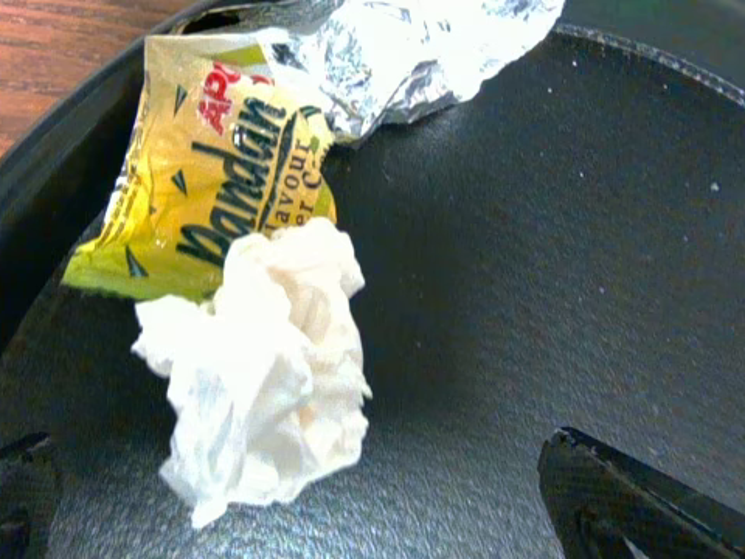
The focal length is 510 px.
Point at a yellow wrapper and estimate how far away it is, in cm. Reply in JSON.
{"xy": [222, 180], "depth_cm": 10.2}
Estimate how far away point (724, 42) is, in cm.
16.1
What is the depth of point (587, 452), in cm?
8.2
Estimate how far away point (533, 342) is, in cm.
14.3
